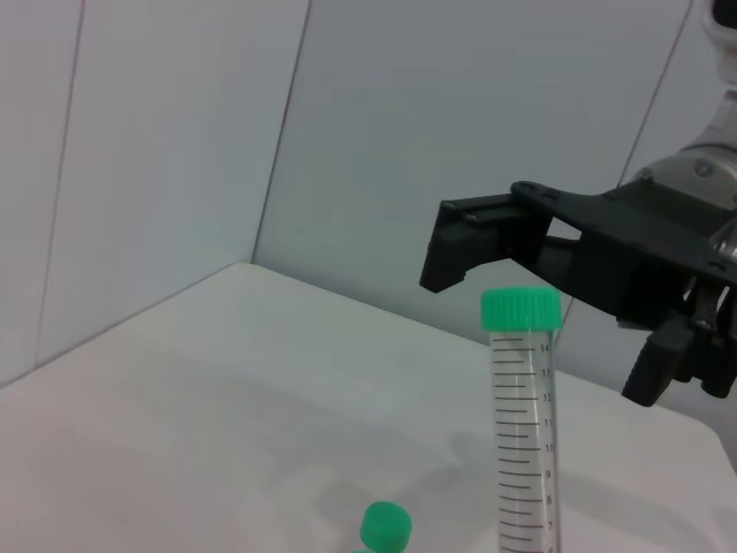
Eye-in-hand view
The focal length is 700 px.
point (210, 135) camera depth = 68.5 cm.
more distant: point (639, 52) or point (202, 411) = Point (639, 52).
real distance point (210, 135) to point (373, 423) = 31.8 cm.
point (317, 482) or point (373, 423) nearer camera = Point (317, 482).
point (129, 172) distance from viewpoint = 57.5 cm.
